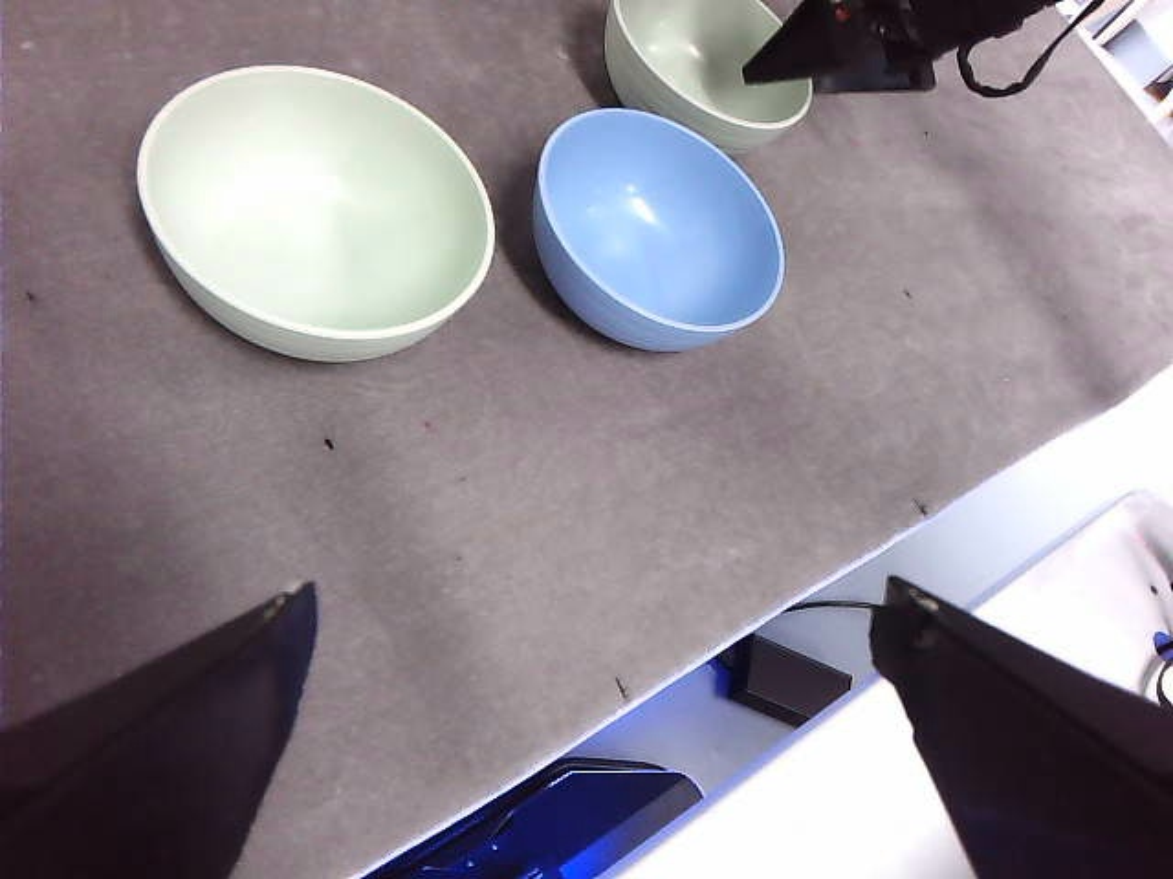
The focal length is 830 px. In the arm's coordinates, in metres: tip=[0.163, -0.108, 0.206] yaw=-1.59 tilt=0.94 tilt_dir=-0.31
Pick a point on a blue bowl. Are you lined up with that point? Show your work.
Blue bowl: pixel (657, 237)
Where the gripper would land if it went straight down: (385, 789)
Gap right in the image ≈ 0.114 m
Gap up in the image ≈ 0.299 m
Image right, in the arm's axes = (cos(yaw), sin(yaw)) = (cos(-1.59), sin(-1.59)) = (-0.019, -1.000)
Image up, in the arm's axes = (-sin(yaw), cos(yaw)) = (1.000, -0.019)
Move = gap right × image right + gap up × image up = 0.114 × (-0.019, -1.000) + 0.299 × (1.000, -0.019) = (0.297, -0.120) m
Goal = tip + move = (0.163, -0.108) + (0.297, -0.120) = (0.460, -0.228) m
Distance to move = √(0.297² + (-0.120)²) = 0.320 m
Lined up (within 0.02 m)? 0.320 ≥ 0.02, so no
